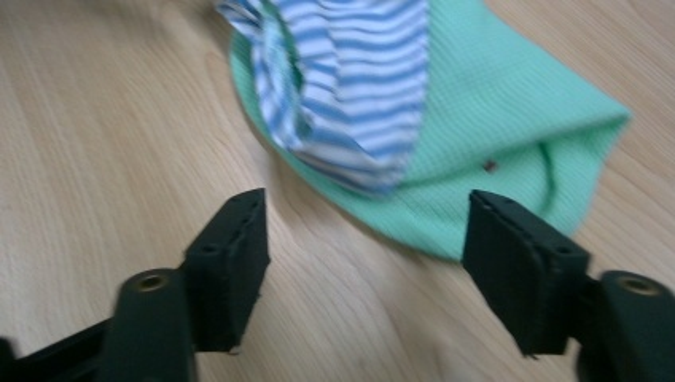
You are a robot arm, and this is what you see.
Operator: How much more remote from the camera is point 551,194 than point 298,144?
A: 4.3 cm
B: 2.2 cm
Robot: B
Operator: How far away does point 328,214 sit from the point where this was shot?
A: 13.1 cm
B: 27.7 cm
C: 19.0 cm
D: 40.4 cm
Robot: A
Operator: The green cloth at 510,120: less than 8 cm from camera?
A: No
B: Yes
Robot: A
Operator: Farther one, point 164,105 or point 19,250?
A: point 164,105
B: point 19,250
Robot: A
